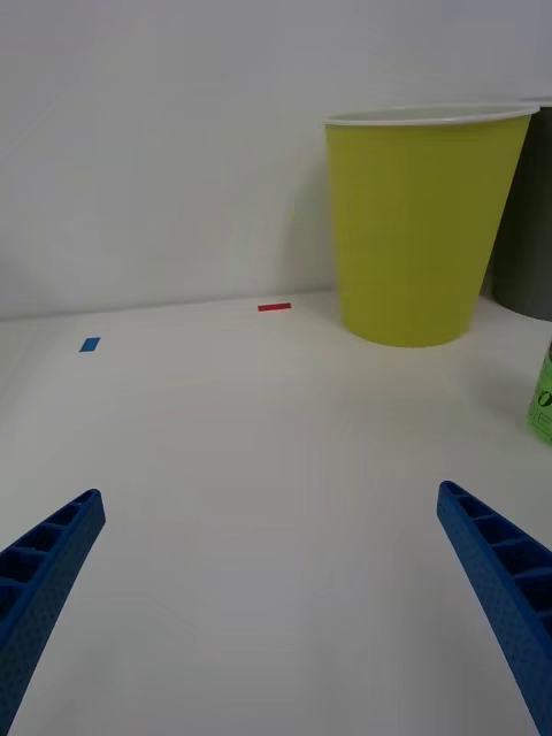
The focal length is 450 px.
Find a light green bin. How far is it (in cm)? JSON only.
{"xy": [415, 225], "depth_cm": 42.7}
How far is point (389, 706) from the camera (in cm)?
20.9
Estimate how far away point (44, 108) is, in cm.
51.4
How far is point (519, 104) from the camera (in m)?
0.481
